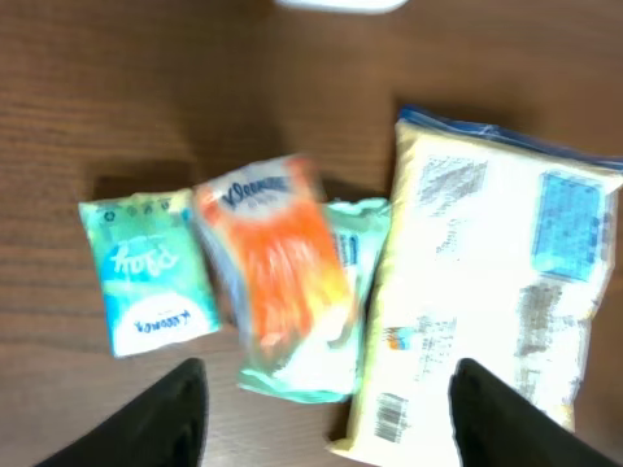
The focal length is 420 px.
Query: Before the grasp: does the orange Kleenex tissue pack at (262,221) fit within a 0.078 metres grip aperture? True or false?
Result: True.
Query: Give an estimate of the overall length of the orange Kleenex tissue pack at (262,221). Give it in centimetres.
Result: 13.0 centimetres.
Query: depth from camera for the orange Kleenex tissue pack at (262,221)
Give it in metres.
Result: 0.201 metres.
